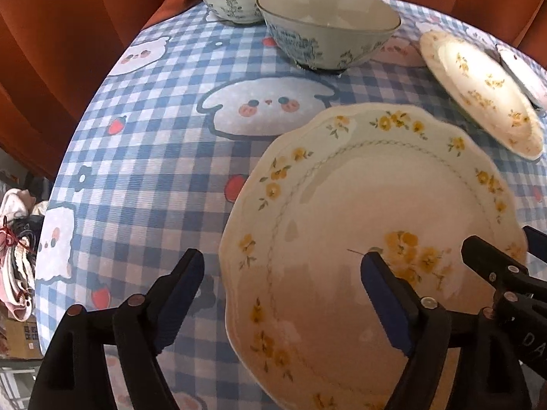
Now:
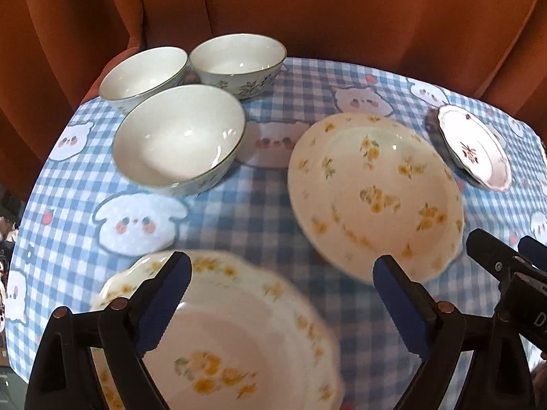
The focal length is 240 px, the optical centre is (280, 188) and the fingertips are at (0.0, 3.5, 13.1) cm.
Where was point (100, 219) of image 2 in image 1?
[212, 107]
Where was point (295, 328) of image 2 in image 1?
[476, 184]
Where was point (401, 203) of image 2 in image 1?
[495, 106]
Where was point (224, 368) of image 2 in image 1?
[422, 249]
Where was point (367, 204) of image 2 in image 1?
[475, 100]
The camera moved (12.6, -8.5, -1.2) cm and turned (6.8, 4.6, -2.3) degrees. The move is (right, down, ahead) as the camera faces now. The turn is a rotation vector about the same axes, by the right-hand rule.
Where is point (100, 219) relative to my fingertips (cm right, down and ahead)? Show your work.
In image 1: (212, 107)
Lens distortion: too large to triangulate
Depth by eye: about 20.9 cm
Right of the camera: about -20.0 cm
Down from the camera: about 3.5 cm
Offset = (right, down, depth) - fingertips = (-20.0, 3.5, 20.9) - (0.0, 3.5, 13.1) = (-20.0, 0.0, 7.8) cm
Between the fingers? no
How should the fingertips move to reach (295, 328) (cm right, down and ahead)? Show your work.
In image 1: (476, 184)
Lens distortion: too large to triangulate
Depth by eye: about 14.3 cm
Right of the camera: about 1.0 cm
Down from the camera: about 9.6 cm
Offset = (right, down, depth) - fingertips = (1.0, 9.6, 14.3) - (0.0, 3.5, 13.1) = (1.0, 6.1, 1.2) cm
Between the fingers? no
